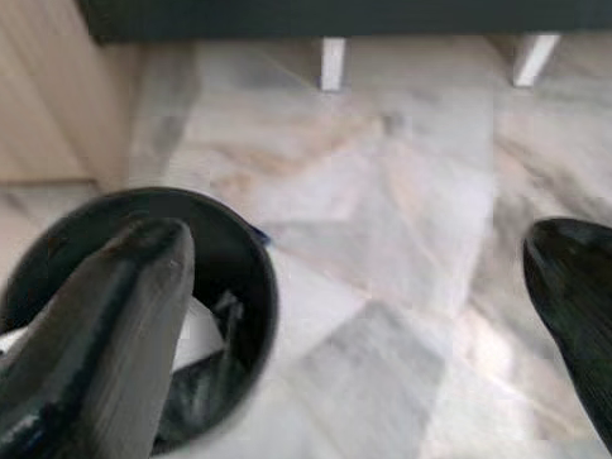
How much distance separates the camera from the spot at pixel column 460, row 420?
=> Estimated at 0.780 meters.
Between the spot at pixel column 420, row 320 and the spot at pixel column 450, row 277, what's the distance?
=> They're about 0.094 meters apart.
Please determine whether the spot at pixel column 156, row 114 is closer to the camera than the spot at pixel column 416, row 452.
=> No
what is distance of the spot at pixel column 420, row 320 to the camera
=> Estimated at 0.845 meters.
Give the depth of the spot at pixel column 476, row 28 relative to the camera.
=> Roughly 0.798 meters from the viewpoint.
